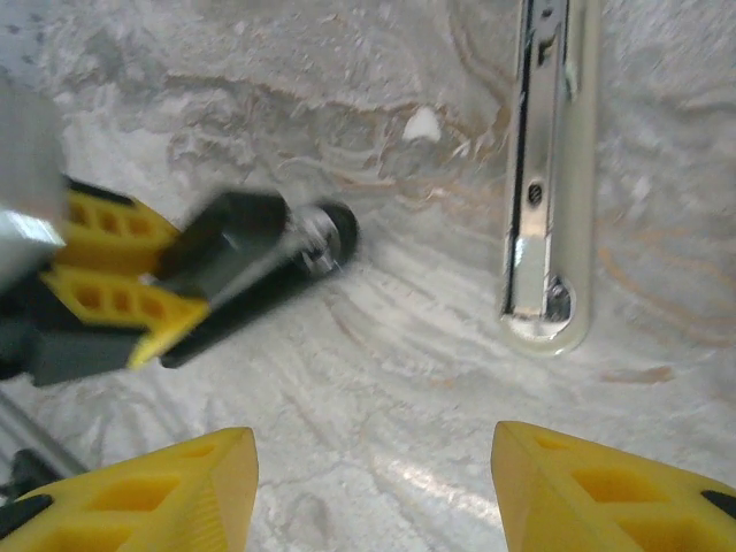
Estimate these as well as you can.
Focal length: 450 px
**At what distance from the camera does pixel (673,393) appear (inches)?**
6 inches.

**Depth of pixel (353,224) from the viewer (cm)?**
20 centimetres.

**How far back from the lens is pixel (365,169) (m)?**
0.25 metres.

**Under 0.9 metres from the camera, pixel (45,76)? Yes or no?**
Yes.

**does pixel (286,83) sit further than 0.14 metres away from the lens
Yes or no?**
Yes.

